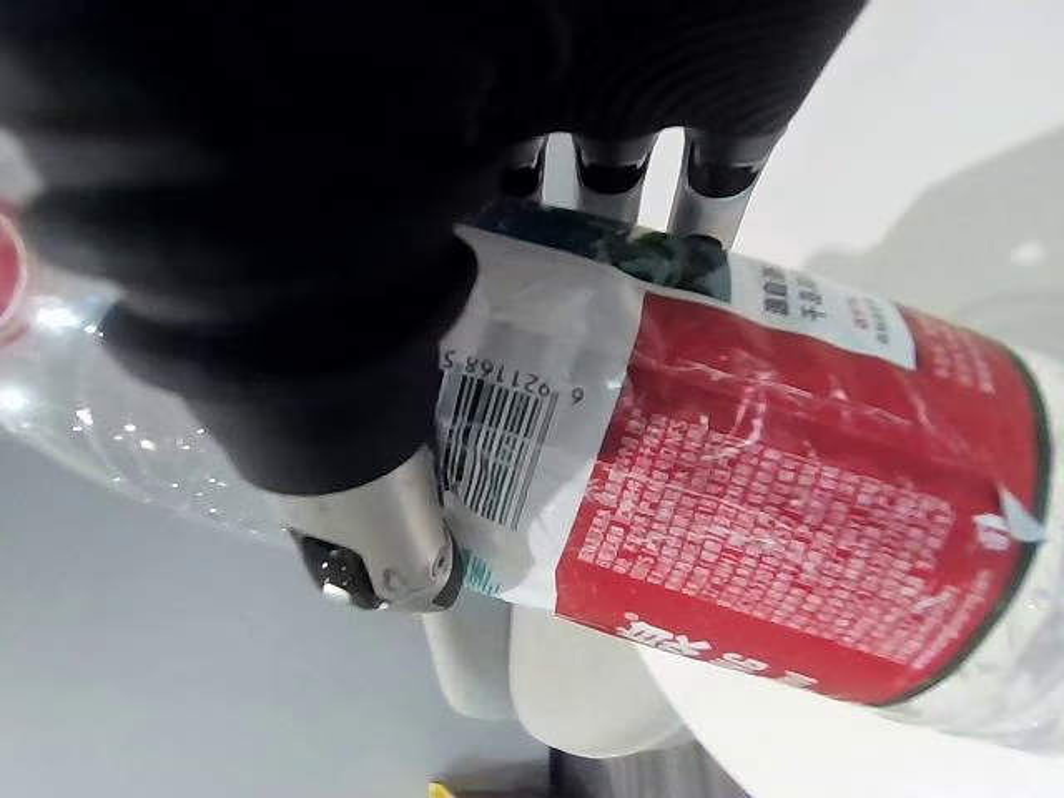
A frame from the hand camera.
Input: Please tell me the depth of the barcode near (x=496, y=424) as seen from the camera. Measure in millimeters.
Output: 80 millimeters
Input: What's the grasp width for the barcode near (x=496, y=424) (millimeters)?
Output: 15 millimeters
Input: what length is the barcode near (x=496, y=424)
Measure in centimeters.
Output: 2.2 centimeters
